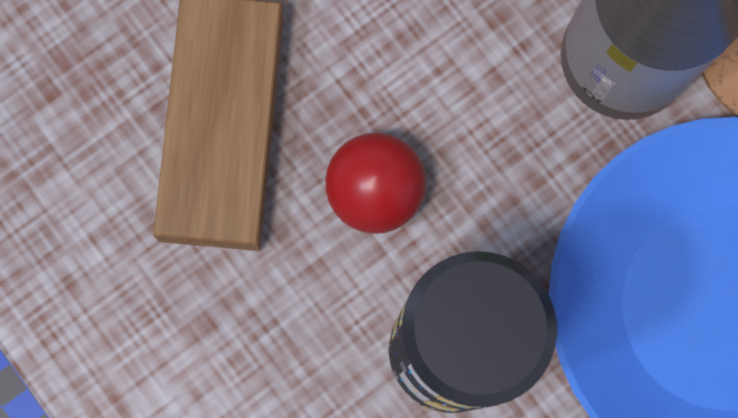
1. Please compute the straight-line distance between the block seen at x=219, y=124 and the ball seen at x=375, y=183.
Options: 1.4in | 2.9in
2.9in
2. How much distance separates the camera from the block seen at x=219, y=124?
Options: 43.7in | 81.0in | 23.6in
23.6in
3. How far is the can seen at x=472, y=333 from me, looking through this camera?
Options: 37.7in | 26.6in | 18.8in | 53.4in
18.8in
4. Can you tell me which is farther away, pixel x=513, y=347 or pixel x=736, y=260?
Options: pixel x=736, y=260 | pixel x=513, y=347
pixel x=736, y=260
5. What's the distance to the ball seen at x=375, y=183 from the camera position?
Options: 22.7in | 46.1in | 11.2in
22.7in
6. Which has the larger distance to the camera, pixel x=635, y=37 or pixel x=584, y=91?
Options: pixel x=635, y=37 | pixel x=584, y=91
pixel x=584, y=91
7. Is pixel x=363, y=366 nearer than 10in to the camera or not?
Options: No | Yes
No
